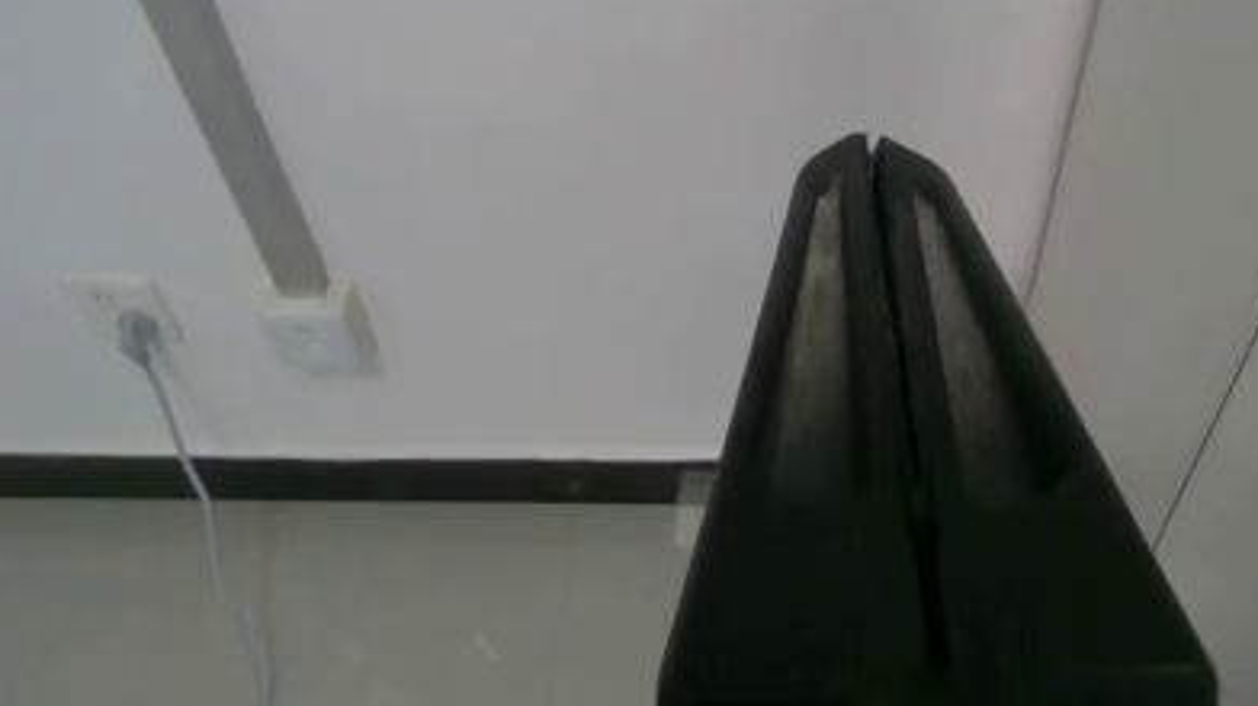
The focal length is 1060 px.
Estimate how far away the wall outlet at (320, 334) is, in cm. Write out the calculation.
True size ≈ 7.3 cm
Edges: (273, 346), (367, 323)
Apparent size = sqrt((367 - 273)^2 + (346 - 323)^2) = 97 px
Depth = focal length * true size / apparent size = 1060 * 7.3 / 97 = 79.8 cm
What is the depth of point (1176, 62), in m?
0.49
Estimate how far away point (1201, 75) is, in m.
0.46
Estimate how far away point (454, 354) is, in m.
0.83
